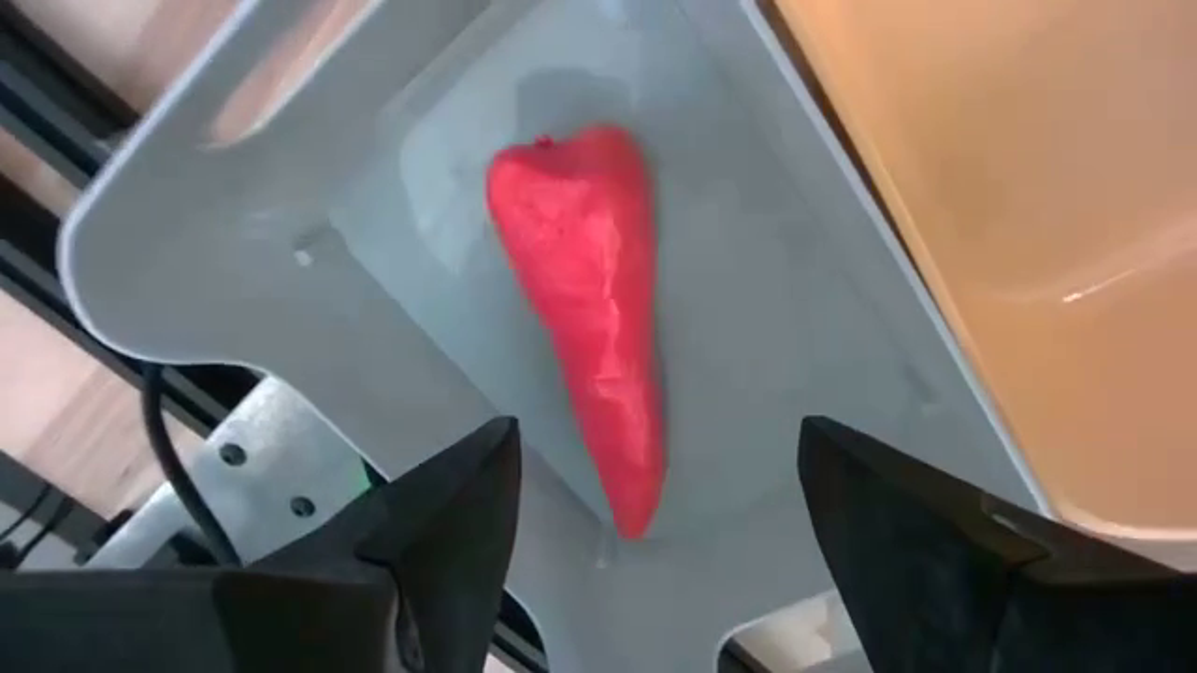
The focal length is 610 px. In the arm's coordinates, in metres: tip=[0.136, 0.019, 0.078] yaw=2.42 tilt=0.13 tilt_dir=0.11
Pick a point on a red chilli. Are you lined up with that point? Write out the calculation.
Red chilli: at (590, 356)
Where the gripper would land: (663, 281)
Offset right in the image ~ -0.021 m
Offset up in the image ~ -0.016 m
Image right, in the arm's axes = (cos(yaw), sin(yaw)) = (cos(2.42), sin(2.42)) = (-0.751, 0.661)
Image up, in the arm's axes = (-sin(yaw), cos(yaw)) = (-0.661, -0.751)
Move = offset right * image right + offset up * image up = -0.021 * (-0.751, 0.661) + (-0.016) * (-0.661, -0.751) = (0.026, -0.002) m
New position = tip + move = (0.136, 0.019) + (0.026, -0.002) = (0.162, 0.017) m
Length of the move = sqrt(0.026**2 + (-0.002)**2) = 0.026 m
Lined up (within 0.02 m)? 0.026 >= 0.02, so no
